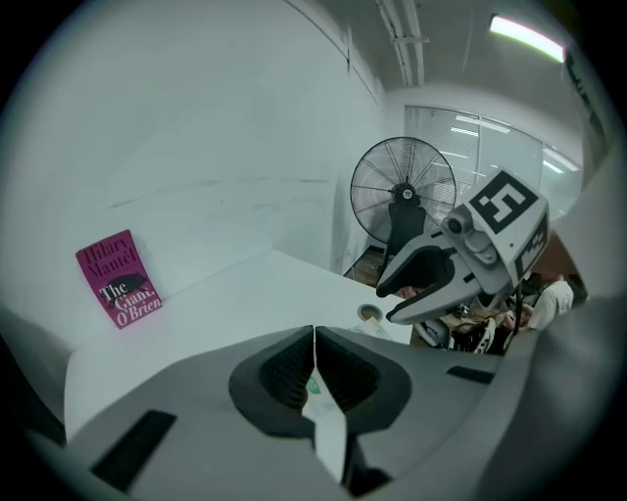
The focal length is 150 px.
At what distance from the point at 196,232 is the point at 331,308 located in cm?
45.8

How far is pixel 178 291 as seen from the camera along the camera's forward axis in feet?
1.211

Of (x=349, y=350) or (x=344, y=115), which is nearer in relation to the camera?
(x=349, y=350)

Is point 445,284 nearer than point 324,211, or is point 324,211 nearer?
point 445,284

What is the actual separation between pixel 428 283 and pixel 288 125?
0.748 metres

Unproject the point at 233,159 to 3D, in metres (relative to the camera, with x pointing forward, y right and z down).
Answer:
(0.410, -0.262, -0.311)

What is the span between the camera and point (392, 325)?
11.93 inches

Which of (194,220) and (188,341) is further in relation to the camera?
(194,220)

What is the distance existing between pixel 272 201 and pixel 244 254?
256mm

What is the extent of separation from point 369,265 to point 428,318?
2.027 meters

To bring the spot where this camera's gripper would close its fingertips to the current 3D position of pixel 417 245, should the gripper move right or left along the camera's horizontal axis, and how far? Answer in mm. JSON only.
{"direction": "right", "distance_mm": 128}

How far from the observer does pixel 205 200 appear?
1.250 ft

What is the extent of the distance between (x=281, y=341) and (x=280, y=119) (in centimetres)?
74.1

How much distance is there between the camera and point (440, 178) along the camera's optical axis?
760 mm

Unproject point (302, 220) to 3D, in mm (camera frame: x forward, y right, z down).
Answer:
(805, -56, -175)

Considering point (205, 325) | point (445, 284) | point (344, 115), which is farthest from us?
point (344, 115)

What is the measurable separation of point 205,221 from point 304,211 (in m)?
0.508

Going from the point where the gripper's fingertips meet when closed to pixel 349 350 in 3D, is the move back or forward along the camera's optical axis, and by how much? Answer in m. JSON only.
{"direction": "back", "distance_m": 0.039}

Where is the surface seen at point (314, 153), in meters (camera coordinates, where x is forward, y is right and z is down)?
(0.722, 0.015, -0.546)

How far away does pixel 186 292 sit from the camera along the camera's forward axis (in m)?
0.376

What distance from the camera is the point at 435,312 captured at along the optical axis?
0.115m

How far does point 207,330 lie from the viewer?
0.915 feet

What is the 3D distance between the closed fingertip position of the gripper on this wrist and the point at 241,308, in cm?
32.5

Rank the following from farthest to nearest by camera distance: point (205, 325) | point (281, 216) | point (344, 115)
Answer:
point (344, 115), point (281, 216), point (205, 325)

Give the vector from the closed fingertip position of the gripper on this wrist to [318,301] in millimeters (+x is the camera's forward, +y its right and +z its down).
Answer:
(279, 10, 82)

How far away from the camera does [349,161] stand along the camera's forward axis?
1070 millimetres

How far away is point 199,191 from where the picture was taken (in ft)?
1.174
